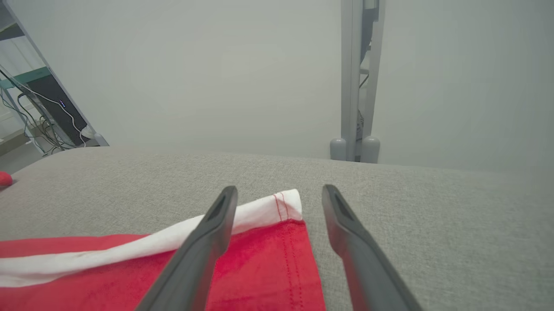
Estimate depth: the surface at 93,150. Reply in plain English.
It's 40.9 centimeters away.

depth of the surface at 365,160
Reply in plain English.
It's roughly 52.7 centimeters from the lens.

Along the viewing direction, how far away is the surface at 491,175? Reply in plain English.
Roughly 19.6 centimeters from the viewpoint.

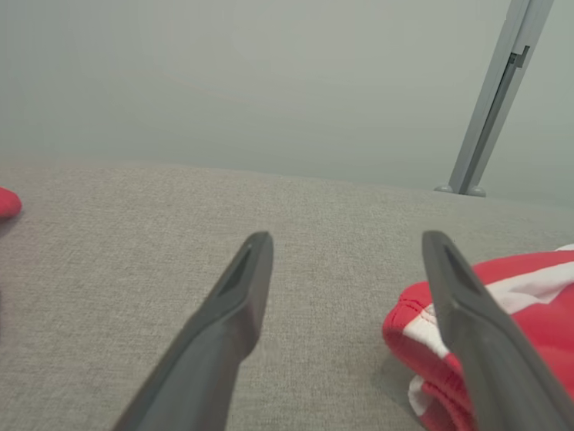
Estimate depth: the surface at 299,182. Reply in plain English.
It's 38.3 centimeters away.

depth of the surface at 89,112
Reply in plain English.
It's roughly 66.1 centimeters from the lens.

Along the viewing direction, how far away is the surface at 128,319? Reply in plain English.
Roughly 21.5 centimeters from the viewpoint.

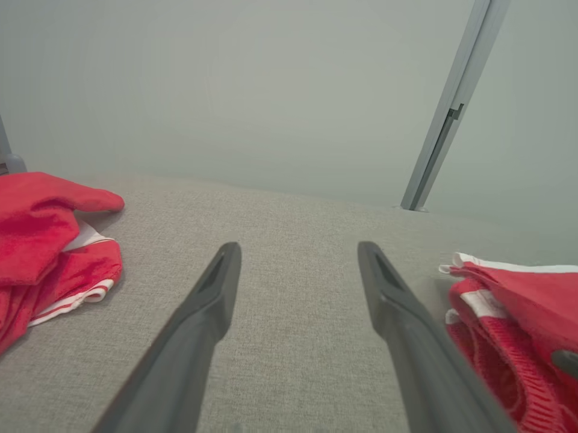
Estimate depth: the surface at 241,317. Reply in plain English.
It's 22.2 centimeters away.

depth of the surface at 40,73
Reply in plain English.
It's roughly 63.3 centimeters from the lens.

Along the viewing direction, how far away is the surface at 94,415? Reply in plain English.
Roughly 15.6 centimeters from the viewpoint.

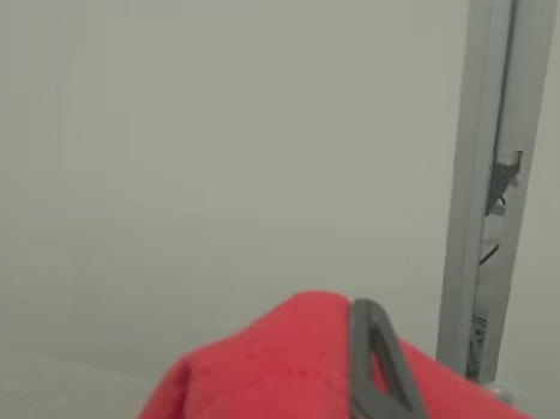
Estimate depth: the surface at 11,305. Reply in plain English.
It's 86.5 centimeters away.

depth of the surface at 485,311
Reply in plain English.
It's roughly 60.5 centimeters from the lens.

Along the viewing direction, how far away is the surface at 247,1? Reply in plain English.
Roughly 59.4 centimeters from the viewpoint.

